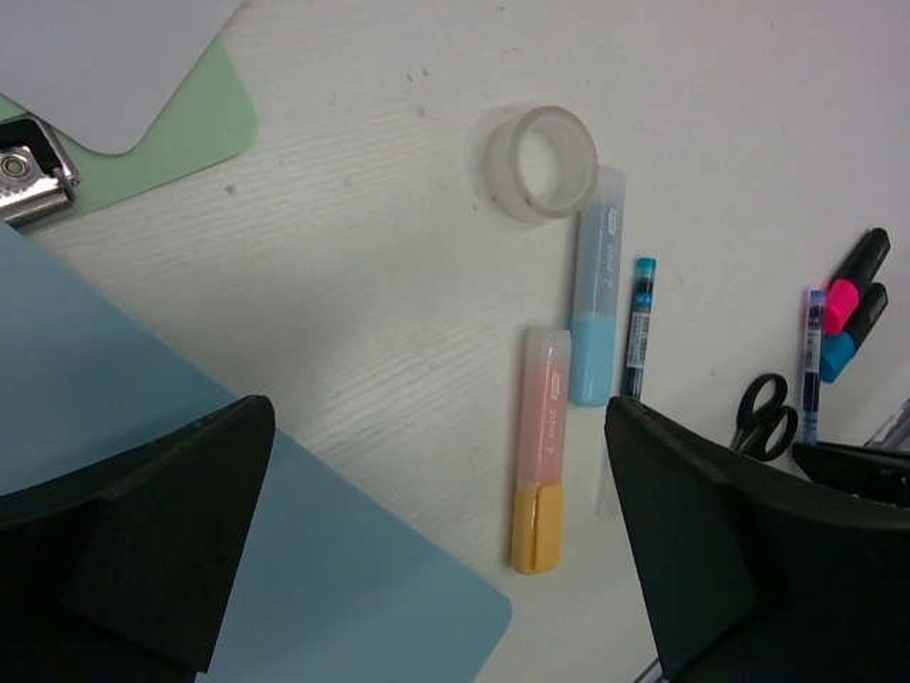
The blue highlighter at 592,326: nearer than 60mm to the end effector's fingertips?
no
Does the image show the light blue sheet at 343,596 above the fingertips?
No.
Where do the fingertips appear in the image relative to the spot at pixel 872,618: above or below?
In the image, the fingertips are above the spot at pixel 872,618.
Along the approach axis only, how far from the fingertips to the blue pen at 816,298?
Roughly 194mm.
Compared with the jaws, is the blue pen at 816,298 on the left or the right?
I'd say right.
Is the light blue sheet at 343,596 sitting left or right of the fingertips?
Left, I think.
